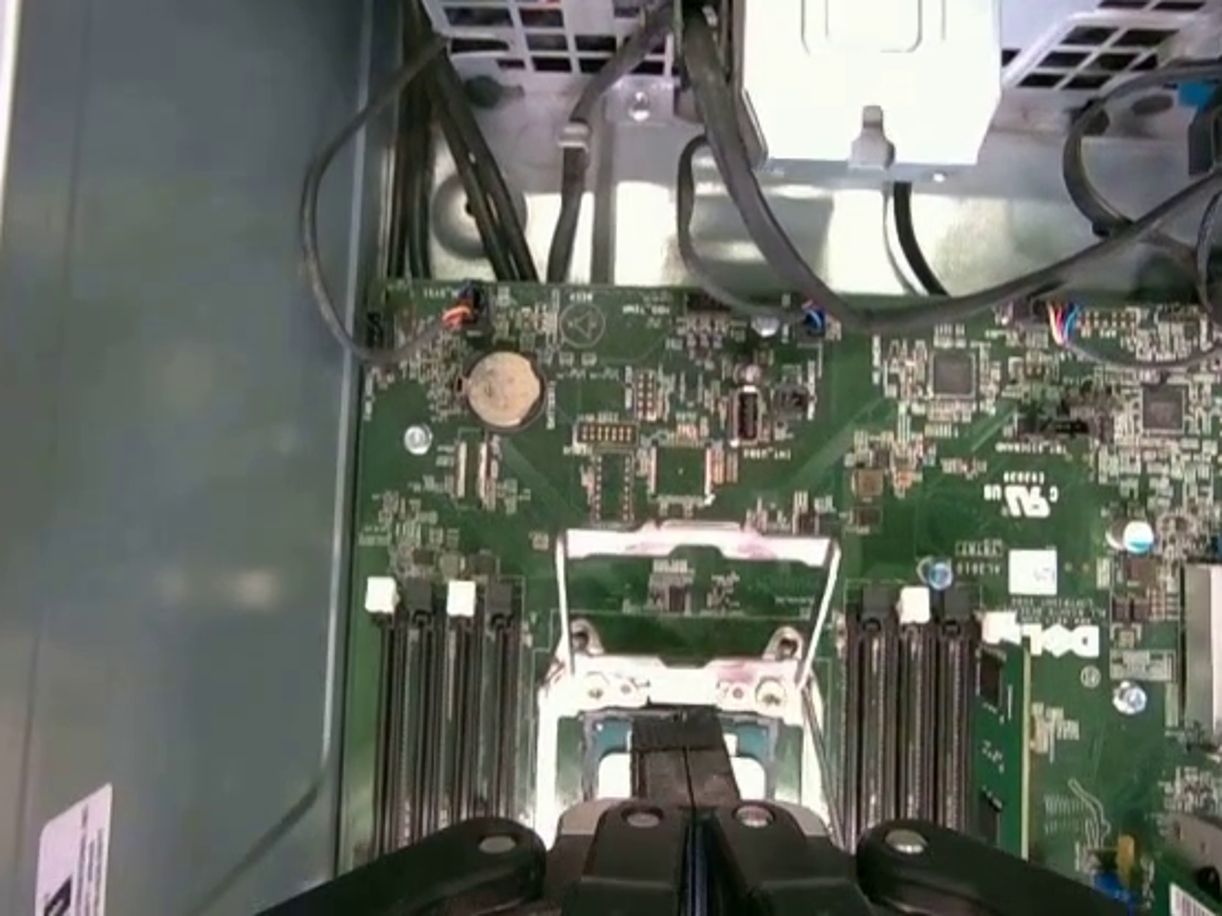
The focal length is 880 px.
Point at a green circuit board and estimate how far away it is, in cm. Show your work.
Pixel: (969, 454)
Endpoints: (355, 569), (1193, 606)
Apparent size = √((1193 − 355)² + (606 − 569)²) = 839 px
Actual size ≈ 22.6 cm
Distance = focal length × actual size / apparent size = 880 × 22.6 / 839 = 23.7 cm
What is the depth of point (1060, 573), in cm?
23.6
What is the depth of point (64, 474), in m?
0.119
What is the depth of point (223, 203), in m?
0.164
